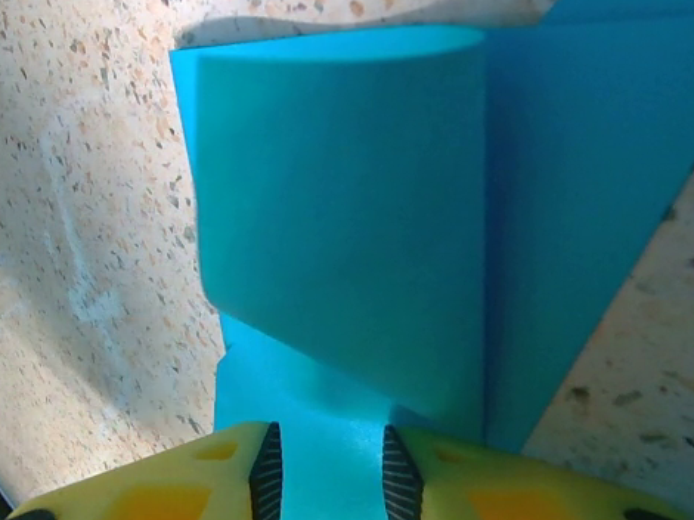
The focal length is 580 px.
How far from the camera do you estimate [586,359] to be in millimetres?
66

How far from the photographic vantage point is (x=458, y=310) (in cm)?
7.2

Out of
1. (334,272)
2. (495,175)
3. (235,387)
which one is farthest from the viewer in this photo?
(235,387)

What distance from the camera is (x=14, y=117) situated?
0.15 m

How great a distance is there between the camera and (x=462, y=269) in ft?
0.23

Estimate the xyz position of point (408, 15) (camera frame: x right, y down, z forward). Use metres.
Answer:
(0.007, -0.027, 0.064)

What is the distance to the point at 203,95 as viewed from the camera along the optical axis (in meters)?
0.09

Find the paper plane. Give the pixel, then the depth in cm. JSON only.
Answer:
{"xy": [341, 214], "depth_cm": 7.7}

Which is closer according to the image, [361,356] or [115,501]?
[115,501]

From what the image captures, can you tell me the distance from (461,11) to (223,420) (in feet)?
0.33

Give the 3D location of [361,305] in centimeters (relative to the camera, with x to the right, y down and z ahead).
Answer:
(0.2, 0.6, 8.2)

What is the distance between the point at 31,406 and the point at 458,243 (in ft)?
0.89

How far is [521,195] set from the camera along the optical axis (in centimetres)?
6.1

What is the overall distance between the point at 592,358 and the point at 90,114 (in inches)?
4.30

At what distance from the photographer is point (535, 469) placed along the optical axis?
2.90 inches

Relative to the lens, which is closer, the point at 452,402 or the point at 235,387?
the point at 452,402

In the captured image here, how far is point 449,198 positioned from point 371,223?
12 millimetres

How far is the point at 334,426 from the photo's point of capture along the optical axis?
100 mm
